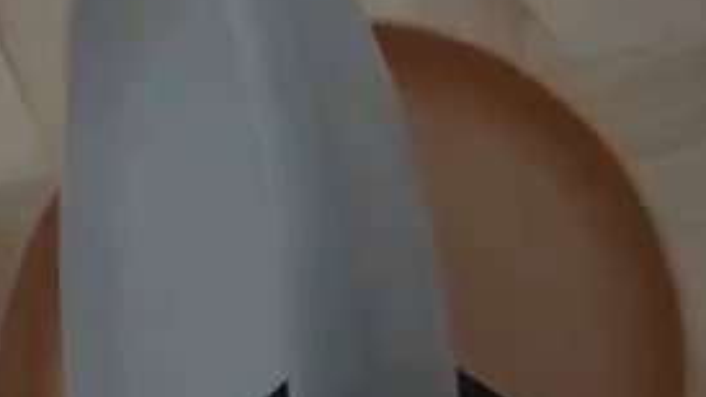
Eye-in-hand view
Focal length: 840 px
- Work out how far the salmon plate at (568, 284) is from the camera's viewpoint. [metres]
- 0.213 metres
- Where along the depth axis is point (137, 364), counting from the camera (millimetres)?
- 209 millimetres
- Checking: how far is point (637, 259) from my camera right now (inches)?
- 8.2 inches
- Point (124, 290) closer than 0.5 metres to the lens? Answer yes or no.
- Yes
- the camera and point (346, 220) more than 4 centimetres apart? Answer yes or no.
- Yes
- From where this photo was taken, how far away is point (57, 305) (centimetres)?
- 25.3 centimetres
